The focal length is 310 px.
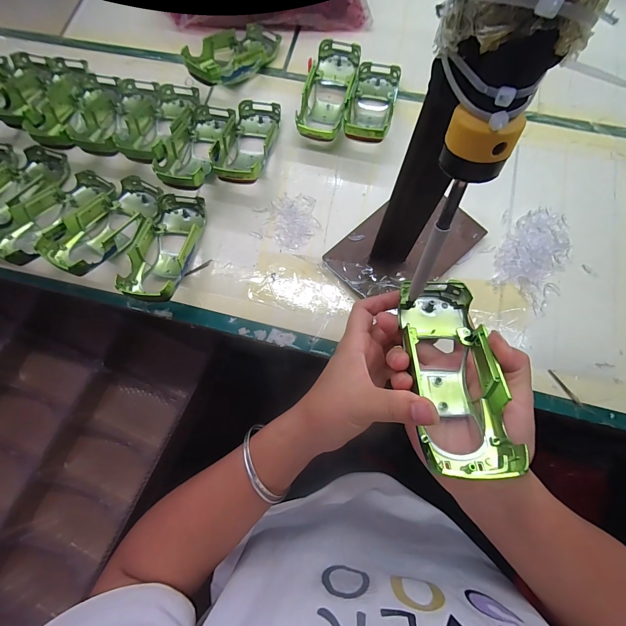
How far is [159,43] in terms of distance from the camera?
43.3 centimetres

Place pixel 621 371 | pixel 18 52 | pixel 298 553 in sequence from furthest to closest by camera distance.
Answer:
pixel 18 52
pixel 621 371
pixel 298 553

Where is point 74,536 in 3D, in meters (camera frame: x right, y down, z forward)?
(-0.338, 0.317, 0.444)

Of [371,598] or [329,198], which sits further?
[329,198]

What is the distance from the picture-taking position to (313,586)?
217mm

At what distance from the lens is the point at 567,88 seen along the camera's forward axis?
1.276 feet

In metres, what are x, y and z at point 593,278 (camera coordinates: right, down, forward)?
(0.293, -0.036, 0.327)

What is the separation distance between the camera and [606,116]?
37.3 cm

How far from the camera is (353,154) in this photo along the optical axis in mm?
375

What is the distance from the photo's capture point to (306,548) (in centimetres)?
27.1

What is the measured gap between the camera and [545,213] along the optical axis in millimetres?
344

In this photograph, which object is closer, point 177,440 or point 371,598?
point 371,598

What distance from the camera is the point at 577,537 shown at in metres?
0.215

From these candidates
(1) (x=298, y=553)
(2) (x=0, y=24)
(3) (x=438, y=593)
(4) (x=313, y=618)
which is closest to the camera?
(4) (x=313, y=618)

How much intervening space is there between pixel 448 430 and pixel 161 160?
1.247ft

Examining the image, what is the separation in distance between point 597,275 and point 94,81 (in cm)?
63.9

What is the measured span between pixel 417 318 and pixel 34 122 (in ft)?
1.524

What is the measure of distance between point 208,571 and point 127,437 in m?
0.292

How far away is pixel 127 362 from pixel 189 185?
1.085ft

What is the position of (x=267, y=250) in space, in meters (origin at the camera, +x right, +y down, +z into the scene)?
(-0.051, -0.070, 0.350)

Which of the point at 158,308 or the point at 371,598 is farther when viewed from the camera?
the point at 158,308

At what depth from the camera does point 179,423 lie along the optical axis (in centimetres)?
44.9

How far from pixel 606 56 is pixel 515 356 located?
47.7 cm
